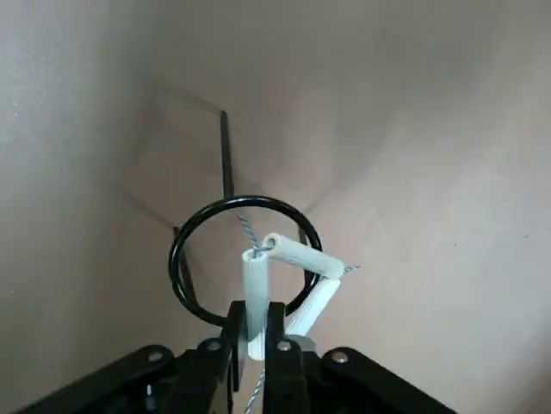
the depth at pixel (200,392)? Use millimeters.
80 mm or so.
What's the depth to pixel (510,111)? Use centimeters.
It's about 30 cm away.
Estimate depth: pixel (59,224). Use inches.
It's about 11 in away.
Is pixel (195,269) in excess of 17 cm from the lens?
yep
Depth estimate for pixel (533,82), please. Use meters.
The depth is 0.29 m.
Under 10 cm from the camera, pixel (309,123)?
nope
